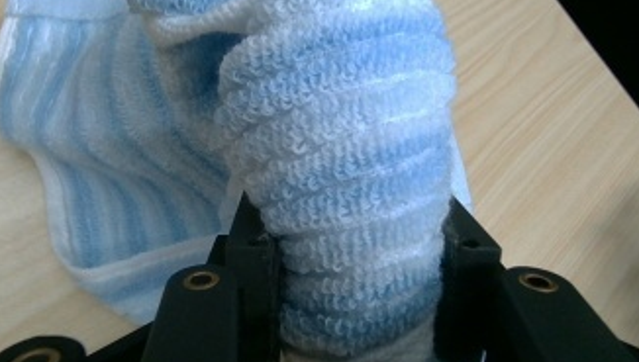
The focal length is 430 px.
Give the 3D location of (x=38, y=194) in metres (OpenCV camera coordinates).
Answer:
(-0.111, 0.005, 0.162)

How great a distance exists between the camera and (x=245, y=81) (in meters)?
0.074

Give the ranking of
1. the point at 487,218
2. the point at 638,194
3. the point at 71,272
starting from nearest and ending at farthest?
1. the point at 71,272
2. the point at 487,218
3. the point at 638,194

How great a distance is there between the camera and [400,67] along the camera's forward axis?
7.4 cm

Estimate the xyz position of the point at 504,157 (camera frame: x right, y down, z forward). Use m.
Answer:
(0.114, -0.014, 0.265)

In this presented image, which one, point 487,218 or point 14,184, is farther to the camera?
point 487,218

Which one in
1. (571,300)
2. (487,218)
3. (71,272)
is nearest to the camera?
(571,300)

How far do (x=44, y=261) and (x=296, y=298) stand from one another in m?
0.127

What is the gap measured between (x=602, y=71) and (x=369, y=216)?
0.339 metres

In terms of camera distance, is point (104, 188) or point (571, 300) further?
point (104, 188)

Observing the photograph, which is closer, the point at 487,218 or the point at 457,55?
the point at 487,218

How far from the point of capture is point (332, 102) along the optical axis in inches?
2.80

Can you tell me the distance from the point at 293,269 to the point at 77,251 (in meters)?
0.119

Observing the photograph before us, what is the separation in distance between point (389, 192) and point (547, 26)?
31.5cm

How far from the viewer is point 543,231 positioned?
0.259 meters

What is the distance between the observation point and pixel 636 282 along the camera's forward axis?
0.277m

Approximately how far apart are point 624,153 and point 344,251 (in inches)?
12.59

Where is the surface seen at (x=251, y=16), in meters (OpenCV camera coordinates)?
(-0.012, -0.029, 0.076)

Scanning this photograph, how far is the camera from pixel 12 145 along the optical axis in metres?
0.163

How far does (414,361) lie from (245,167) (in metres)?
0.047

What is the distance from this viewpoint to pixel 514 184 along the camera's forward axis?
261mm

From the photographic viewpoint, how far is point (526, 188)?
10.40 inches

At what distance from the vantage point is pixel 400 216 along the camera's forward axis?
0.074 metres
